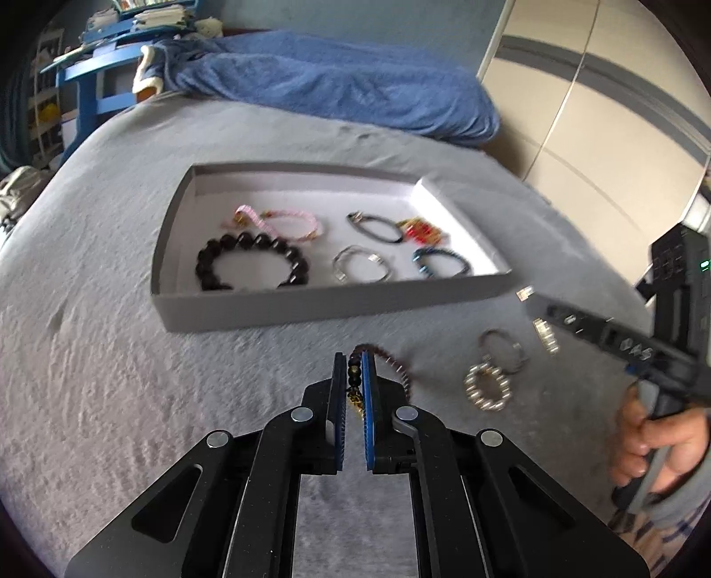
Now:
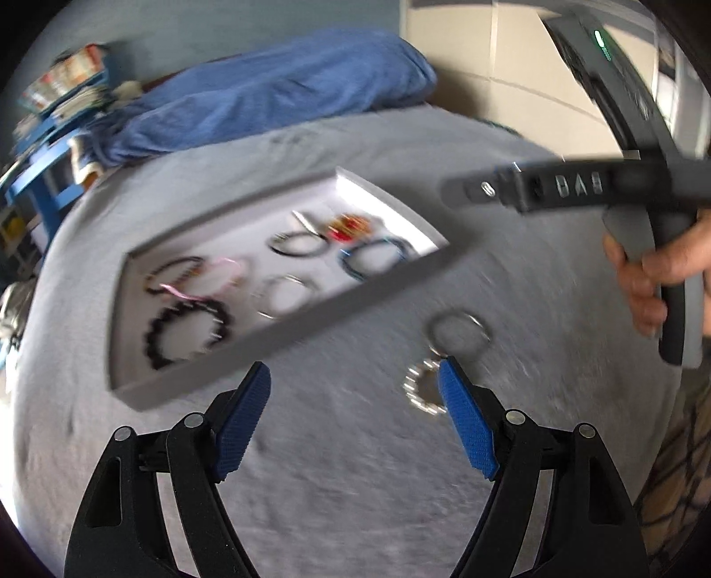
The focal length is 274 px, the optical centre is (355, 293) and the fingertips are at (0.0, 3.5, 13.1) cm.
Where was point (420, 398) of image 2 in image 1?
[478, 394]
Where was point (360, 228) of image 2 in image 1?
[431, 235]
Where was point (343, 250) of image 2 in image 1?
[416, 248]
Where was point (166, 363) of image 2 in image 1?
[222, 287]
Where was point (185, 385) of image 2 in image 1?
[240, 318]
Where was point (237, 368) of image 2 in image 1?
[309, 321]
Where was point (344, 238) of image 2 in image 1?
[417, 237]
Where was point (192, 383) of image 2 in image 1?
[250, 319]
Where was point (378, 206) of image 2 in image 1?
[449, 222]
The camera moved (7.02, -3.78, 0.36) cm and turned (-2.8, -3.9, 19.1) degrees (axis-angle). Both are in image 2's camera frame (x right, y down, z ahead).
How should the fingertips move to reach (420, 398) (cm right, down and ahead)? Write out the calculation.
In image 1: (478, 394)
Lens distortion: too large to triangulate
Estimated depth ≈ 16.1 cm
Right of the camera ≈ 4.1 cm
Down from the camera ≈ 6.6 cm
Offset = (right, down, depth) - fingertips = (4.1, 6.6, 16.1) - (0.0, 3.5, 13.1) = (4.1, 3.1, 3.0) cm
If I closed now, would that point be between the fingertips? no
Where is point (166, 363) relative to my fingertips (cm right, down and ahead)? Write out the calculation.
In image 1: (222, 287)
Lens distortion: too large to triangulate
Estimated depth ≈ 17.0 cm
Right of the camera ≈ -14.6 cm
Down from the camera ≈ 5.4 cm
Offset = (right, down, depth) - fingertips = (-14.6, 5.4, 17.0) - (0.0, 3.5, 13.1) = (-14.6, 1.9, 3.9) cm
If I closed now, would that point be between the fingertips? no
